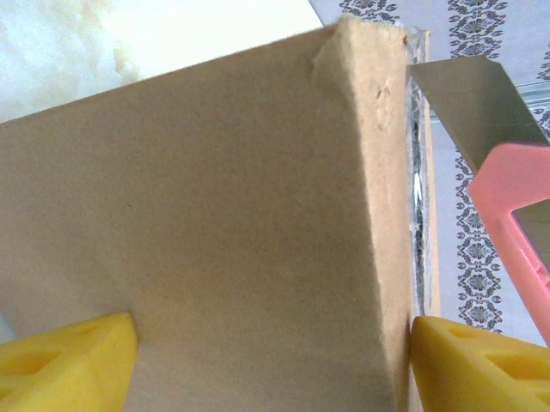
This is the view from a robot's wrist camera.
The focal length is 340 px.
distance camera to the spot at pixel <292, 242> = 6 centimeters.
nearest pick (the spot at pixel <294, 88>, the spot at pixel <145, 230>) = The spot at pixel <294, 88>.
depth to the spot at pixel <62, 44> = 17 centimeters.
the spot at pixel <381, 14> compared to the spot at pixel <84, 213>, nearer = The spot at pixel <84, 213>.
the spot at pixel <70, 247> depth from viewpoint = 9 centimeters.
